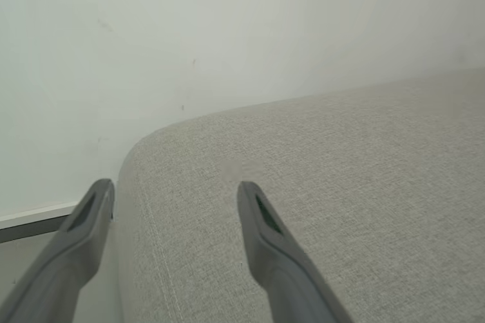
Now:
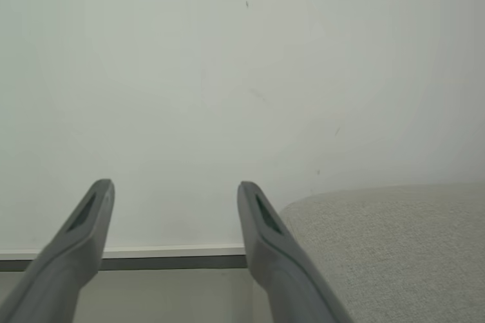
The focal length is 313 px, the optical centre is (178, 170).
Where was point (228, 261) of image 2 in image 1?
hidden
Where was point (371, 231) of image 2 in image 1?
[205, 152]
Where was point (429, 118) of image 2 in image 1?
[276, 48]
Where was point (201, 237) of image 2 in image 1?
[70, 191]
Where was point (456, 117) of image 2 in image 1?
[299, 46]
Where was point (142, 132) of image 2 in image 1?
out of view
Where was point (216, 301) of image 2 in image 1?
hidden
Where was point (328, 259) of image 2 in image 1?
[161, 186]
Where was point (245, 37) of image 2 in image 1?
out of view
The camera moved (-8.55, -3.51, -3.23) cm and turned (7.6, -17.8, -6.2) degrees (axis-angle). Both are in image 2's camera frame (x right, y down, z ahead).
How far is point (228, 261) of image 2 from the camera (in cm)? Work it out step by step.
Match in image 1: hidden, so can't triangulate
Depth ~ 79.5 cm
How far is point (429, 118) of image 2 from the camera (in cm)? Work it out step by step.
Match in image 1: (276, 48)
Lens distortion: too large to triangulate
Depth ~ 60.9 cm
